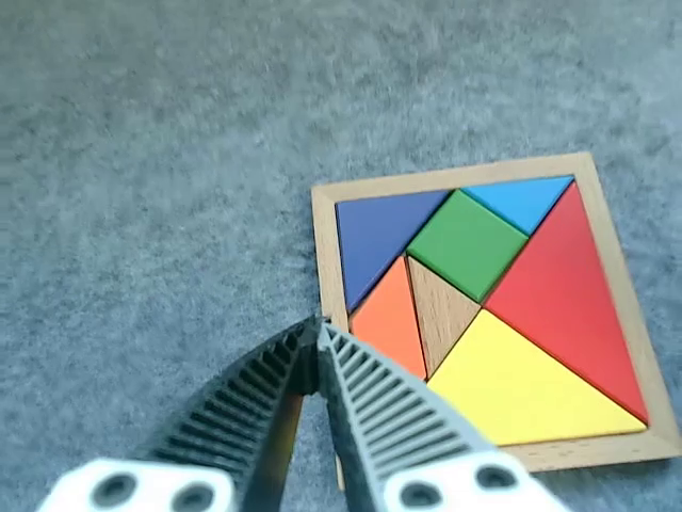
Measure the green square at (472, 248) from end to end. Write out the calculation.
True span: about 3.5 cm
Edge pixels: (430, 219), (503, 270)
Span in the image = sqrt((503 - 430)^2 + (270 - 219)^2) = 89 px
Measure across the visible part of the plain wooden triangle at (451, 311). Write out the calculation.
True span: about 2.4 cm
Edge pixels: (418, 317), (480, 307)
Span in the image = sqrt((480 - 418)^2 + (317 - 307)^2) = 63 px
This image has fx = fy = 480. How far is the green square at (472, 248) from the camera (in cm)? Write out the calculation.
Distance from the camera = focal length * true span / span in the image = 480 * 3.5 / 89 = 18.9 cm
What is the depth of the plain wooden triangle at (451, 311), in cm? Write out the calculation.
Distance from the camera = focal length * true span / span in the image = 480 * 2.4 / 63 = 18.3 cm
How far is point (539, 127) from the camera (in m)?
0.22
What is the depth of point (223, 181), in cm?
22.2
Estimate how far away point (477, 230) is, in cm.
19.5
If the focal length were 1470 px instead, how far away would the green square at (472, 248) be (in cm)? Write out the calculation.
Distance from the camera = focal length * true span / span in the image = 1470 * 3.5 / 89 = 57.8 cm
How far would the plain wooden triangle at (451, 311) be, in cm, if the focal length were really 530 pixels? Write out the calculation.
Distance from the camera = focal length * true span / span in the image = 530 * 2.4 / 63 = 20.2 cm
